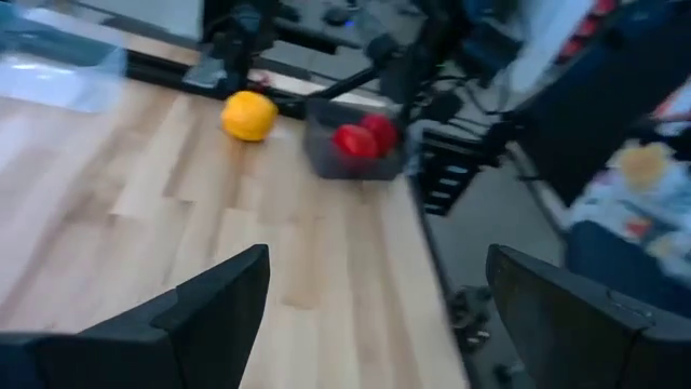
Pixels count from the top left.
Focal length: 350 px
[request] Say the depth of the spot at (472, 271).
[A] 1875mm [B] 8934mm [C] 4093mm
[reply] [A]
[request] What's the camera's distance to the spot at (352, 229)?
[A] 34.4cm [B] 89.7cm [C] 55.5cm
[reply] [C]
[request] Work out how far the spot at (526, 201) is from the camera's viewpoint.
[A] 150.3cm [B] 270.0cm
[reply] [B]
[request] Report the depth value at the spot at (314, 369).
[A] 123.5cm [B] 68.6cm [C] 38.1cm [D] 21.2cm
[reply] [C]
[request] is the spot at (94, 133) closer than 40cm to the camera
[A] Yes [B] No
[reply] [B]
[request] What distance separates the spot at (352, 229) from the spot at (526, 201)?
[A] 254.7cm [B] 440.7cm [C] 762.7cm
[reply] [A]
